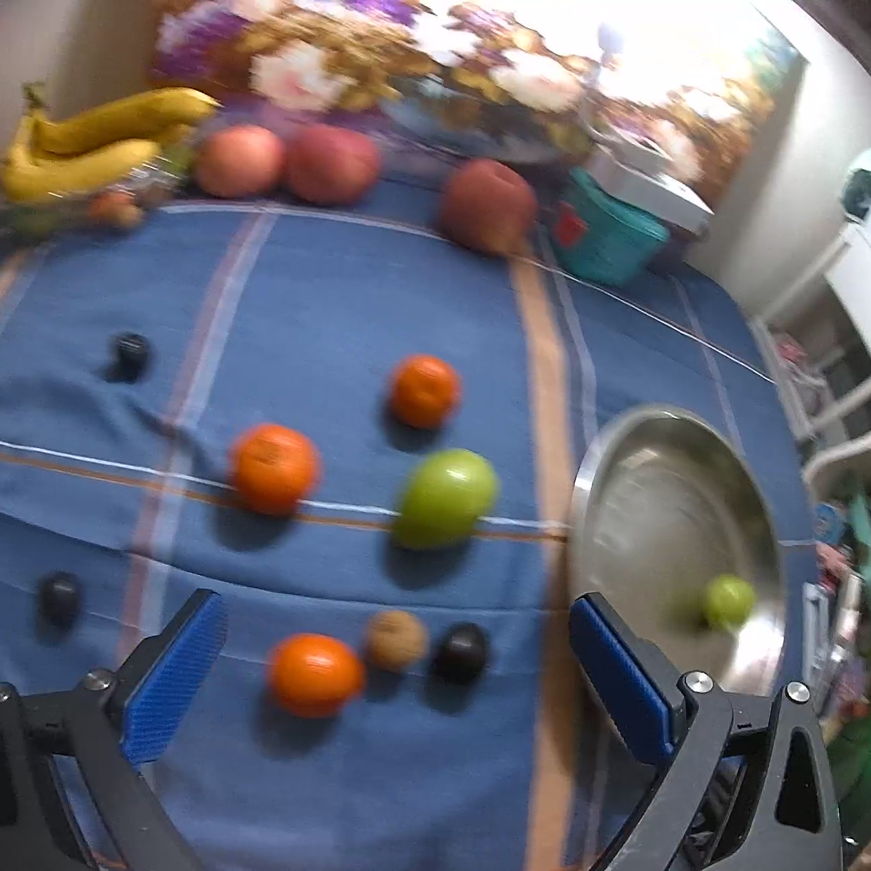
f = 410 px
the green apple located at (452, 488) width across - 0.04 metres.
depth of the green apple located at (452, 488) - 0.18 metres.
